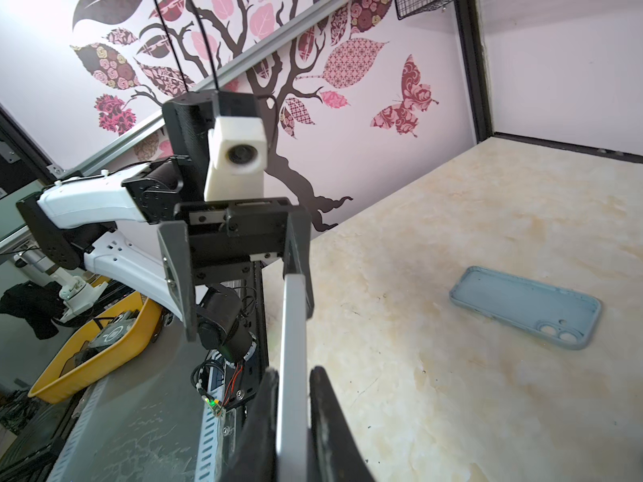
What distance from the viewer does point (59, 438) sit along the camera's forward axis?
0.561m

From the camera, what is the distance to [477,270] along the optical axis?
18.24 inches

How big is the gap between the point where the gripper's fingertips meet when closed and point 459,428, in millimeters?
314

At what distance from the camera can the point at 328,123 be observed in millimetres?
705

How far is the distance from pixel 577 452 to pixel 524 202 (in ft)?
1.249

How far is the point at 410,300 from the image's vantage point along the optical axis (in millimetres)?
475

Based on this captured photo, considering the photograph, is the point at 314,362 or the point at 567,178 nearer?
the point at 314,362

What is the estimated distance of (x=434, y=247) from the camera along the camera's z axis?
1.782ft

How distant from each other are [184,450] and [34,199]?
428mm

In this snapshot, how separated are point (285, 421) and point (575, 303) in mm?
446

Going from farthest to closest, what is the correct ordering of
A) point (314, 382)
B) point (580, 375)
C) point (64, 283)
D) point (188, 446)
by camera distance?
1. point (64, 283)
2. point (188, 446)
3. point (580, 375)
4. point (314, 382)

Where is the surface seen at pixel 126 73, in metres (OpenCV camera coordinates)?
(-0.428, -0.343, 0.541)

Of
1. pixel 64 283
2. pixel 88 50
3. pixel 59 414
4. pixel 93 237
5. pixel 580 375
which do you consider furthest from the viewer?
pixel 64 283

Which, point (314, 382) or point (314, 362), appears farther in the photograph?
point (314, 362)

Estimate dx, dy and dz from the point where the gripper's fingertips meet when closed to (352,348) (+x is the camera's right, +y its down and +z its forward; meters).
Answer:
(0.057, 0.114, 0.355)

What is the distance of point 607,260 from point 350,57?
23.34 inches

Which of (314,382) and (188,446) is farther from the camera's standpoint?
(188,446)

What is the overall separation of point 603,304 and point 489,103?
0.582 metres

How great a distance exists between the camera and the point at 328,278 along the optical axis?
610 mm

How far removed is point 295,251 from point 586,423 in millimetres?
322

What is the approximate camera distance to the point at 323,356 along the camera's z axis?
1.525 ft

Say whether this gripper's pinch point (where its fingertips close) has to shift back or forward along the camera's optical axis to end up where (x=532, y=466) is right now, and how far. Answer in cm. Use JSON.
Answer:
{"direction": "forward", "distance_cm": 18.5}

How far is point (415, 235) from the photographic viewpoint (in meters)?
0.592

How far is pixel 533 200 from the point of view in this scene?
1.723 feet

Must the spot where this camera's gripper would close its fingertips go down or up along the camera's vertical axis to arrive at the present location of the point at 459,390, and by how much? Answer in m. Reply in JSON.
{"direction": "down", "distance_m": 0.120}

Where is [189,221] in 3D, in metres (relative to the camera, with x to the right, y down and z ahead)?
(-0.112, -0.015, 0.218)

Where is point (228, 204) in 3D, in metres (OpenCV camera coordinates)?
(-0.083, -0.030, 0.229)
